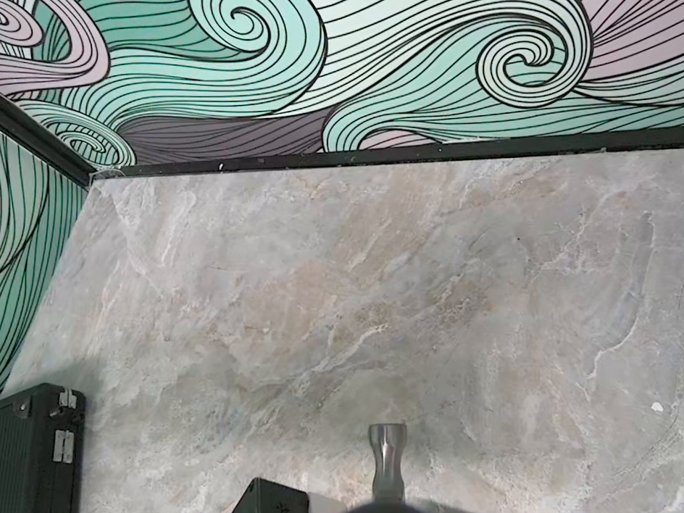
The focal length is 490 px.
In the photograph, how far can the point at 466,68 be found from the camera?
0.523 m

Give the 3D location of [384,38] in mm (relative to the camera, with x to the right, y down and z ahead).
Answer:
(47, -213, 514)

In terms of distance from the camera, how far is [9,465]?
1.838 feet

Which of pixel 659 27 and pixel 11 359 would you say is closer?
pixel 659 27

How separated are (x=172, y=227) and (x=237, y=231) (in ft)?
0.368

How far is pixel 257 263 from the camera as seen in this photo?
63.2 cm

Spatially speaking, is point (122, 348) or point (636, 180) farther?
point (122, 348)

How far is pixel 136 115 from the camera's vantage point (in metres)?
0.722

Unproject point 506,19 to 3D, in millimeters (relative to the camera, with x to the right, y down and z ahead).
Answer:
(160, -212, 463)

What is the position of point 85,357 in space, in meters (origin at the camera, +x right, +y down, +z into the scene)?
(-0.335, 0.126, 0.672)

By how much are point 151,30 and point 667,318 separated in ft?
2.006

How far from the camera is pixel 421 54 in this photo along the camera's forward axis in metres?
0.522

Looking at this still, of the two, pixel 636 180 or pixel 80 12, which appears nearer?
pixel 636 180

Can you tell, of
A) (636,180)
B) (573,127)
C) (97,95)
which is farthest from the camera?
(97,95)

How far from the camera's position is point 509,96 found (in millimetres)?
538

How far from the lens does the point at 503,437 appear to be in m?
0.435

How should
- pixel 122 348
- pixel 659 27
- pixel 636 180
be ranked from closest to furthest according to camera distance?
1. pixel 659 27
2. pixel 636 180
3. pixel 122 348

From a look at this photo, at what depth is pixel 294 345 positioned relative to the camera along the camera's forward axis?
1.835ft

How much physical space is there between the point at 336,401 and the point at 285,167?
0.331m

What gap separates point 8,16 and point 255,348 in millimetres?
464

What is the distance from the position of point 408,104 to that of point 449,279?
0.205 metres

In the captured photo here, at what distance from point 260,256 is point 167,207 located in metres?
0.196

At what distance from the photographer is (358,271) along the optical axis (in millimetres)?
569
